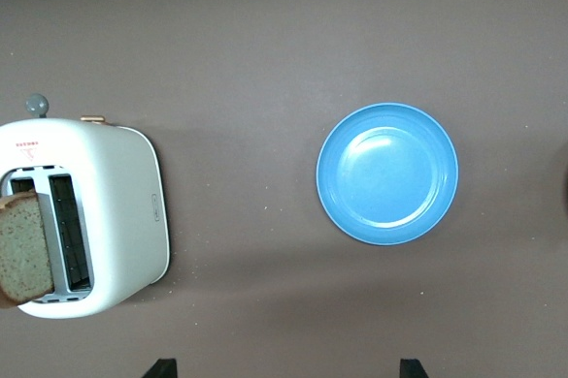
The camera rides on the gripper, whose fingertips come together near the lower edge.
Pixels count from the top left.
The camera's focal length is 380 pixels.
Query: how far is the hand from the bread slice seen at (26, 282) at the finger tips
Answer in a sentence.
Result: The Euclidean distance from the gripper fingertips to the bread slice seen at (26, 282) is 35.3 centimeters.
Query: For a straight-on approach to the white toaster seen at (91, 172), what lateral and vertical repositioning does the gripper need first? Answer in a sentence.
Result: The sideways and vertical offset from the gripper's axis to the white toaster seen at (91, 172) is 22.8 centimeters left and 9.7 centimeters up.
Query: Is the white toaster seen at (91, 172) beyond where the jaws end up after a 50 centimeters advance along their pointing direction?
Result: No.
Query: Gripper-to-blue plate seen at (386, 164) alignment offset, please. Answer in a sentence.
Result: The planar move that aligns the end effector with the blue plate seen at (386, 164) is 11.5 centimeters right and 11.5 centimeters up.
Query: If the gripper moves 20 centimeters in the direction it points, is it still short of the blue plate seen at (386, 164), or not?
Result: Yes.
